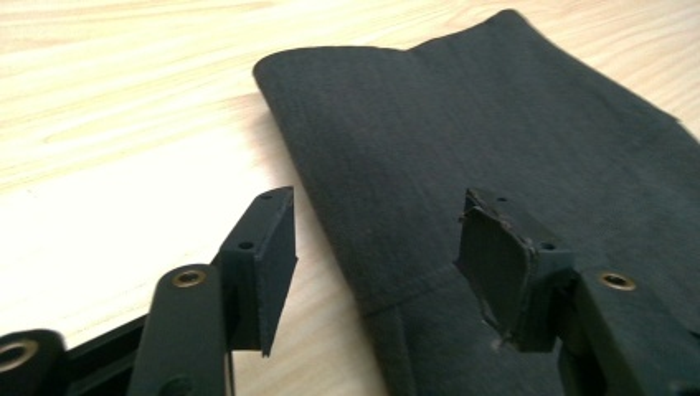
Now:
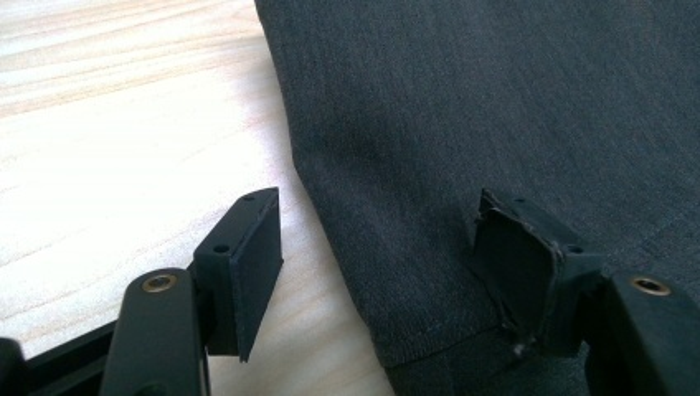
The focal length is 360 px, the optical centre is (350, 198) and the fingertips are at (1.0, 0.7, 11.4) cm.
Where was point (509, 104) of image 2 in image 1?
[443, 128]
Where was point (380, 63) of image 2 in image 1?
[343, 103]
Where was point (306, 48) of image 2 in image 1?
[290, 98]
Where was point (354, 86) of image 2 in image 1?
[326, 117]
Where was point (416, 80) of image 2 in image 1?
[370, 113]
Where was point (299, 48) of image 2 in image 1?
[286, 99]
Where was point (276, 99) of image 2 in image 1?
[275, 144]
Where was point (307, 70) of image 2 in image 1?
[293, 111]
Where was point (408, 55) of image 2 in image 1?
[362, 98]
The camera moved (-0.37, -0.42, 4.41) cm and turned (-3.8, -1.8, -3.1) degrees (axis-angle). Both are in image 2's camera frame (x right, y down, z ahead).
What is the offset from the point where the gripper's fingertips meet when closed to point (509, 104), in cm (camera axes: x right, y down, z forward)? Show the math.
Same point in image 1: (443, 128)
Lens distortion: small
Corrected for the turn = (443, 128) rotated by (3.8, 1.8, 3.1) degrees = (461, 108)
Disparity in x = 461 - 509 = -48 px
Pixels from centre = 461 - 350 = 111 px
Depth = (focal length * move right - pixels from centre * move ahead) / disparity = (360 * (-0.37) - 111 * 4.41) / (-48) = (-133.2 - 489.51) / (-48) = -622.71 / (-48) = 13.0 cm
Right of the camera = (x - centre x) * depth / focal length = (509 - 350) * 13.0 / 360 = 5.7 cm
Down from the camera = (y - centre y) * depth / focal length = (104 - 198) * 13.0 / 360 = -3.4 cm
From the fingertips = (right, down, depth) - fingertips = (5.7, -3.4, 13.0) - (1.0, 0.7, 11.4) = (4.7, -4.1, 1.6) cm
Is that point where the fingertips would close? no
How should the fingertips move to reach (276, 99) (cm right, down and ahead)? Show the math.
Same point in image 1: (275, 144)
Lens distortion: small
Corrected for the turn = (275, 144) rotated by (3.8, 1.8, 3.1) degrees = (290, 116)
Disparity in y = 116 - 99 = 17 px
Pixels from centre = 116 - 198 = -82 px
Depth = (focal length * move down - pixels from centre * move ahead) / disparity = (360 * (-0.42) - (-82) * 4.41) / 17 = (-151.2 - (-361.62)) / 17 = 210.42 / 17 = 12.4 cm
Right of the camera = (x - centre x) * depth / focal length = (276 - 350) * 12.4 / 360 = -2.5 cm
Down from the camera = (y - centre y) * depth / focal length = (99 - 198) * 12.4 / 360 = -3.4 cm
From the fingertips = (right, down, depth) - fingertips = (-2.5, -3.4, 12.4) - (1.0, 0.7, 11.4) = (-3.5, -4.1, 1.0) cm
Is that point where the fingertips would close? no
